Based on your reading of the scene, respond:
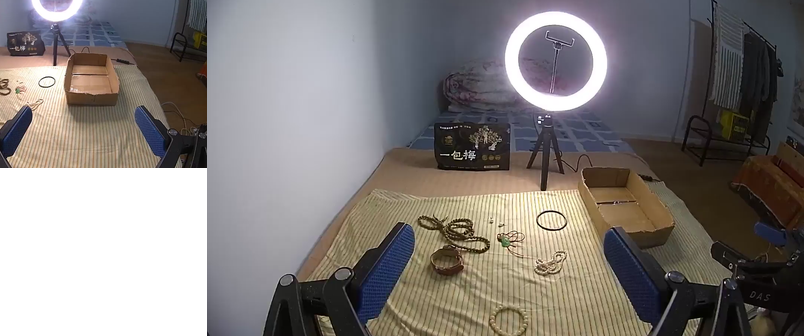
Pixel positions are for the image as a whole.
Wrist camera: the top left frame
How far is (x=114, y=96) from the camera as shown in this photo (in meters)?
0.363

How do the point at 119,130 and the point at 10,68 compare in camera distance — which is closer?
the point at 119,130

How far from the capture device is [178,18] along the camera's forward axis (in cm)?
162.9

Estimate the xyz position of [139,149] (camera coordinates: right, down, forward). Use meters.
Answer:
(0.103, 0.179, 0.288)

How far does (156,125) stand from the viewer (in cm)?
8.3

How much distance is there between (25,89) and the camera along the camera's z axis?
39.0 centimetres

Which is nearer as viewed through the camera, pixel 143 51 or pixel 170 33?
pixel 143 51

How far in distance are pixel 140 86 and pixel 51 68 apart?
0.400 m

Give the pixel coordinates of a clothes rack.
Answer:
(205, 14)

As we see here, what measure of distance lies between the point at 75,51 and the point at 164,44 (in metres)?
1.893

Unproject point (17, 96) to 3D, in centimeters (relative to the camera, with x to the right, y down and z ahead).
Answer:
(-30.2, 5.4, 35.6)

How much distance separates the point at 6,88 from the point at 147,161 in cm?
54.5

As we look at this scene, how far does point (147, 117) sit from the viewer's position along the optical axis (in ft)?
0.307

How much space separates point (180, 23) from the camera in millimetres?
1693

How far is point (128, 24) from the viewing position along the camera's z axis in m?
1.704

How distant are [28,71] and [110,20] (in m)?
1.532

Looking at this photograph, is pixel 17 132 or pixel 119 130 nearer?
pixel 17 132

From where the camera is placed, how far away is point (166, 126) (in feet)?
1.169
